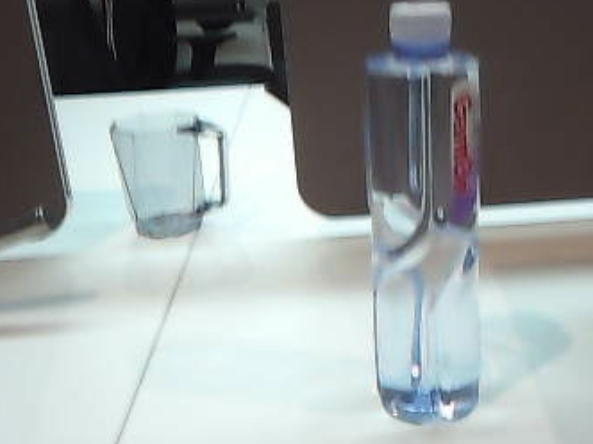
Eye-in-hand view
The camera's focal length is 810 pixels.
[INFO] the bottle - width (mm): 59
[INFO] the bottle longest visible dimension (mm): 240
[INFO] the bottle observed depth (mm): 411
